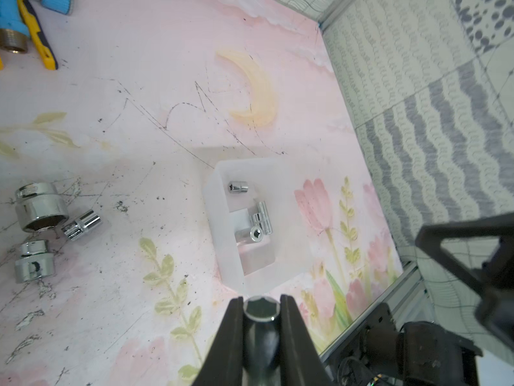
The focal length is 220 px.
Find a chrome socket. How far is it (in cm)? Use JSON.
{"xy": [35, 262], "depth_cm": 17.9}
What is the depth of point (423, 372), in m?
0.277
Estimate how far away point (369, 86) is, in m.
0.638
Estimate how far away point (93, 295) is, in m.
0.211
